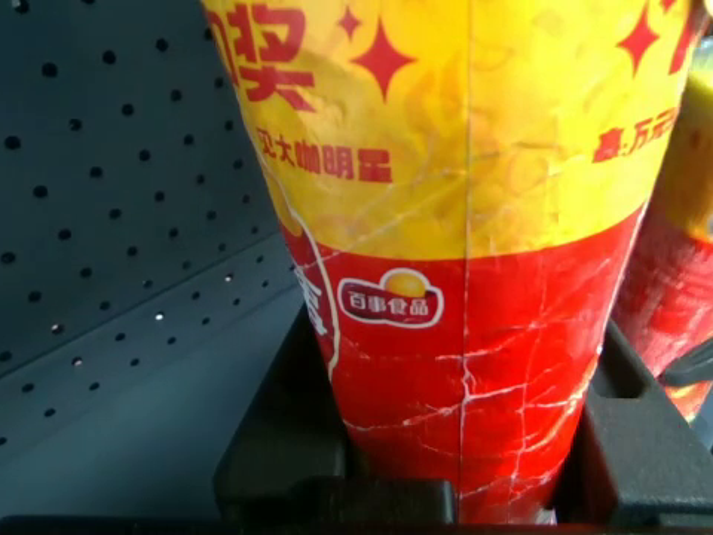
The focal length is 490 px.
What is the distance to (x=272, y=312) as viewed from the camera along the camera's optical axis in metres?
0.37

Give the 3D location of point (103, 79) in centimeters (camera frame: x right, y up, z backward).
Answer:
(-11.4, 8.5, -23.2)

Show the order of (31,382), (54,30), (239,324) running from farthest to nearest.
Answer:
(239,324)
(31,382)
(54,30)

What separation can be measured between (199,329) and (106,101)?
0.16 m

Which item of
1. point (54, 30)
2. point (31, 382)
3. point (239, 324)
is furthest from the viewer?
point (239, 324)

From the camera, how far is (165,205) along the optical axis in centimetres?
28.2

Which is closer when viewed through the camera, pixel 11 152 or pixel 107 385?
pixel 11 152

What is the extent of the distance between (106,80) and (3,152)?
0.05 meters

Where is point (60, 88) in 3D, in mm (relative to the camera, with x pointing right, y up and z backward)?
(-127, 77, -222)

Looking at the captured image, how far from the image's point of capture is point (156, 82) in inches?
9.78

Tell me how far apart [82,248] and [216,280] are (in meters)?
0.09

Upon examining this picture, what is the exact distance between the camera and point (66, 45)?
0.22 m

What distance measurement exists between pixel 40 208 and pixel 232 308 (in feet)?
0.45

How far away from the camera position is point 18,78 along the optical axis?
211 millimetres

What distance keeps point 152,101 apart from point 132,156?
0.096 ft

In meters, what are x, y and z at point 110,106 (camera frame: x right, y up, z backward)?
(-0.114, 0.076, -0.239)

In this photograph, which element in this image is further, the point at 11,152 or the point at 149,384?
the point at 149,384

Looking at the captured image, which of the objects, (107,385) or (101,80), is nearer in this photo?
(101,80)

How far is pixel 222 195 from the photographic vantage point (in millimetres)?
304

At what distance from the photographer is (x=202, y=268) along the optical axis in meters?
0.32

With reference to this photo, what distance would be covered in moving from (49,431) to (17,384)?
40 mm

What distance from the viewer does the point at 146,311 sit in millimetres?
303

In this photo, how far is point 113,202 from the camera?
0.26 m
